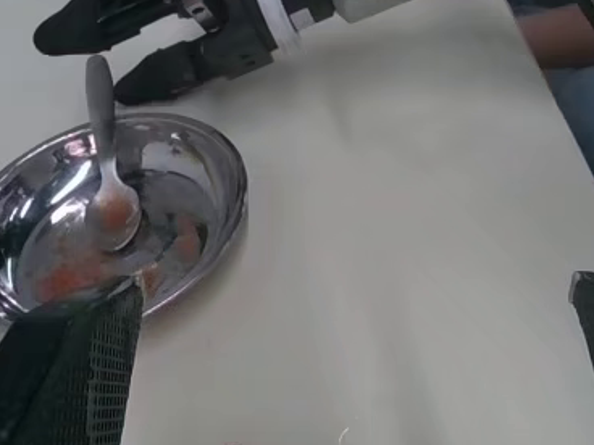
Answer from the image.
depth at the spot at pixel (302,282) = 27.5 centimetres
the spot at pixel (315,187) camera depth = 31.5 centimetres
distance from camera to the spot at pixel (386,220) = 29.3 centimetres
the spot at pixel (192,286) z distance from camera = 26.2 centimetres
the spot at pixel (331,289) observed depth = 27.0 centimetres
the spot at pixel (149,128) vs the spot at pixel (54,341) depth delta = 25.8 centimetres
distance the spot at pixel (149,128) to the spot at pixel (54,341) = 26.9 centimetres
